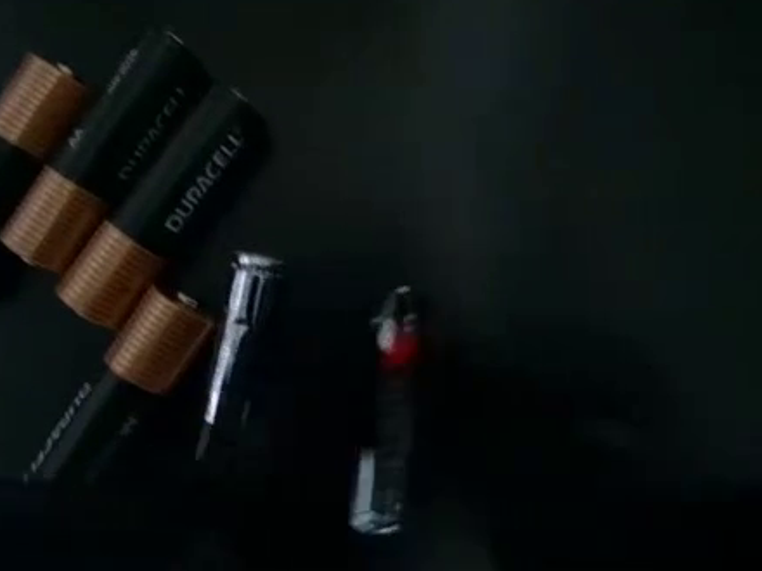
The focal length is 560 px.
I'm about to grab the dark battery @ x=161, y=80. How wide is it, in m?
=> Around 0.014 m, I'd say.
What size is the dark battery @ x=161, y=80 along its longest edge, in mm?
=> Around 48 mm, longest side.
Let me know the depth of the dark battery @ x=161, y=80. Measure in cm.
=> Roughly 10.2 cm.
